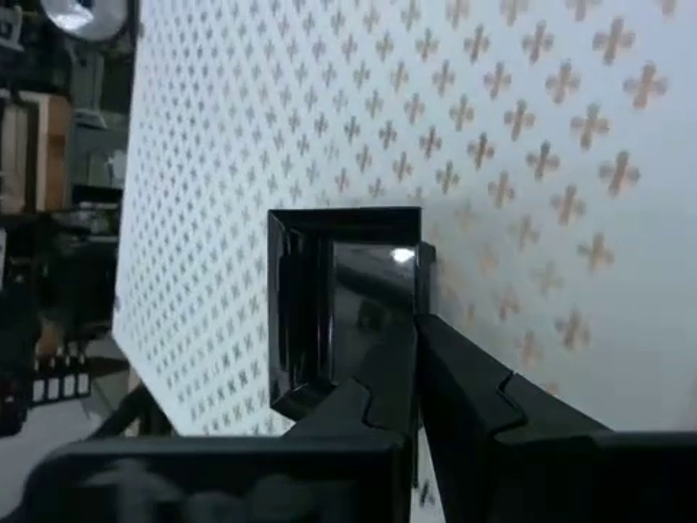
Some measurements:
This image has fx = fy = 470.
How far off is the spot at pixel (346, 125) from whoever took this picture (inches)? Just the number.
5.7
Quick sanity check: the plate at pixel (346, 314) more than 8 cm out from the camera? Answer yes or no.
Yes
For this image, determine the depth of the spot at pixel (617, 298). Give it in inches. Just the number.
3.3
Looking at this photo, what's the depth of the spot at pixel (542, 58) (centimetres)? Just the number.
9.5
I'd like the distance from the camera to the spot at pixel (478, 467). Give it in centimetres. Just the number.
6.6
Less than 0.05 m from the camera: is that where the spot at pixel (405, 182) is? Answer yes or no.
No
